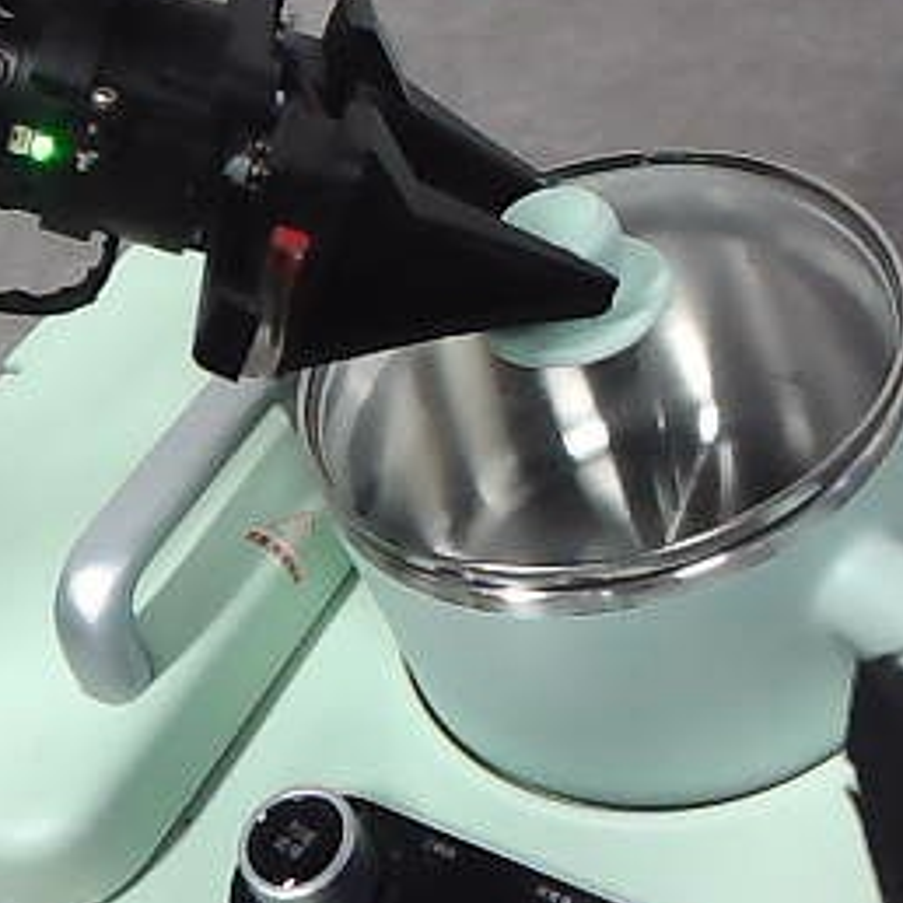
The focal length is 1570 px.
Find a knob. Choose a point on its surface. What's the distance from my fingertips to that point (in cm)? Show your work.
Where the fingertips would meet: at (306, 717), depth ≈ 12.3 cm
Knob: at (309, 859), depth ≈ 40.3 cm
Forward = object depth - fingertip depth = 40.3 - 12.3 = 28.0 cm
Right of the fingertips ≈ 0.3 cm
Down from the fingertips ≈ 10.3 cm
Distance = √(forward² + right² + down²) = √(28.0² + 0.3² + 10.3²) = 29.8 cm
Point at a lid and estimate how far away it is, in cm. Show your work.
Location: (463, 509)
Edges: (344, 521), (885, 240)
Span in the image = √((885 - 344)² + (521 - 240)²) = 610 px
Physical span ≈ 15.1 cm
Distance from the camera = focal length · physical span / span in the image = 1570 · 15.1 / 610 = 38.9 cm
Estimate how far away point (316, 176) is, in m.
0.334
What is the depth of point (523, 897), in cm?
39.3
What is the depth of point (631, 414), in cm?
37.7
